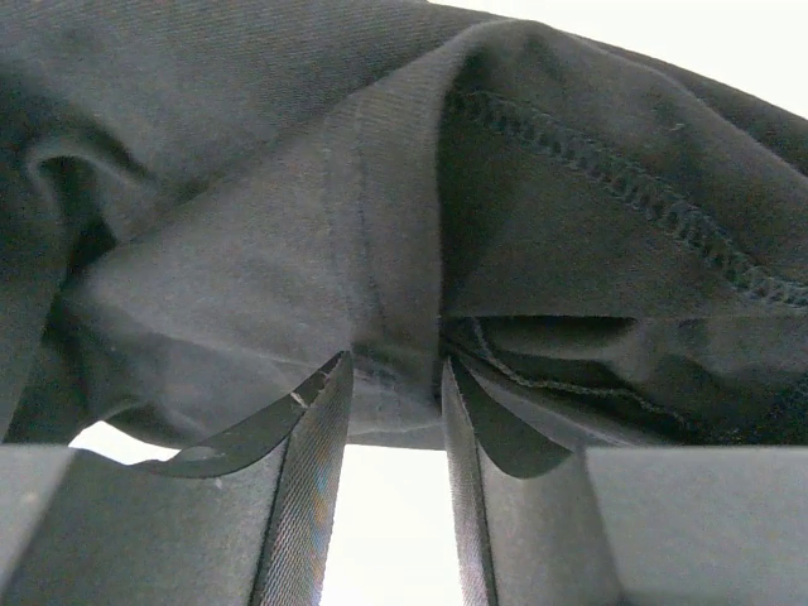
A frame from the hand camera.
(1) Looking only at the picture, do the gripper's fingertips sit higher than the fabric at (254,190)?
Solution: Nope
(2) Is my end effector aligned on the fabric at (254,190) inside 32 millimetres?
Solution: Nope
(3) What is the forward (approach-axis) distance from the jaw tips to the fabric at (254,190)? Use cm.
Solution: 1 centimetre
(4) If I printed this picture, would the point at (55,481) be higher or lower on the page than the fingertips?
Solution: Lower
